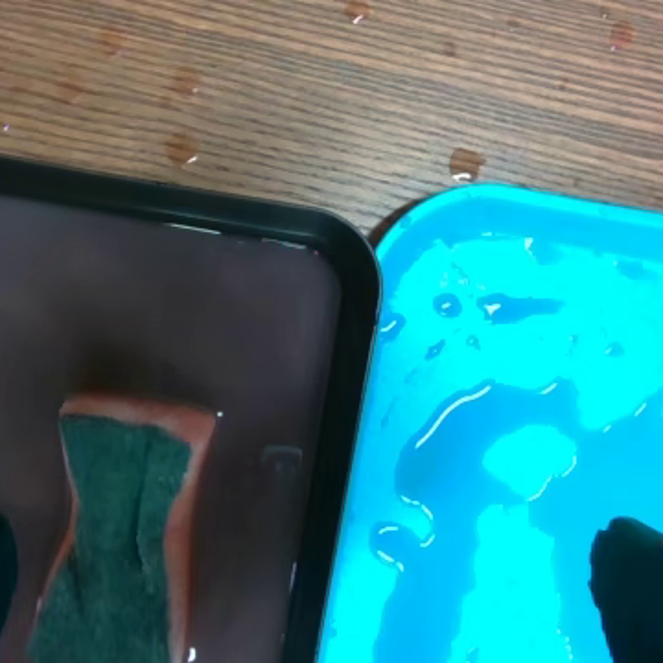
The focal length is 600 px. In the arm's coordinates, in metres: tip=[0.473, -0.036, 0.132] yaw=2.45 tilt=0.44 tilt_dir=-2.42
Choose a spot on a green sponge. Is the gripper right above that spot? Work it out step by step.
Green sponge: at (105, 606)
Going straight down, the gripper lands at: (274, 413)
Error right in the picture: about -0.058 m
Error up in the picture: about -0.063 m
Picture right, in the arm's axes = (cos(yaw), sin(yaw)) = (cos(2.45), sin(2.45)) = (-0.770, 0.638)
Picture up, in the arm's axes = (-sin(yaw), cos(yaw)) = (-0.638, -0.770)
Move = error right * picture right + error up * picture up = -0.058 * (-0.770, 0.638) + (-0.063) * (-0.638, -0.770) = (0.085, 0.012) m
Goal = tip + move = (0.473, -0.036) + (0.085, 0.012) = (0.558, -0.024) m
Length of the move = sqrt(0.085^2 + 0.012^2) = 0.086 m
Lined up (within 0.02 m)? 0.086 >= 0.02, so no
